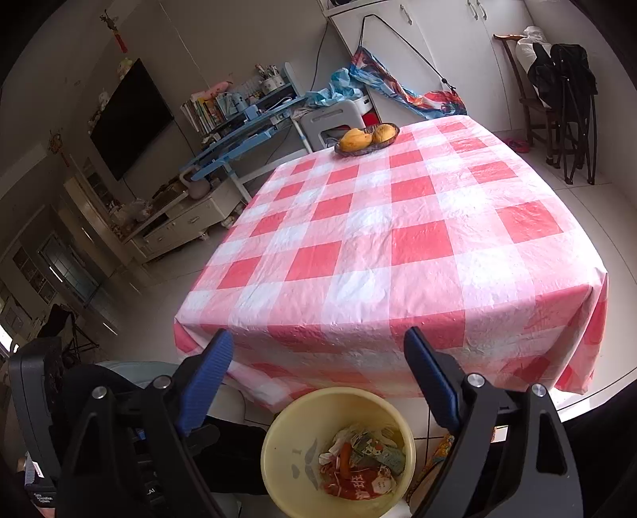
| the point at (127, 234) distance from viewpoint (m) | 2.026 |
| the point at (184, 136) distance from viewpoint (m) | 1.554 |
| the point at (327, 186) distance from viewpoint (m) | 0.398 |
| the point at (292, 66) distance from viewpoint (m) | 1.123 |
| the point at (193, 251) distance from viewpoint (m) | 1.779 |
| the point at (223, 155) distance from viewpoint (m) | 1.125 |
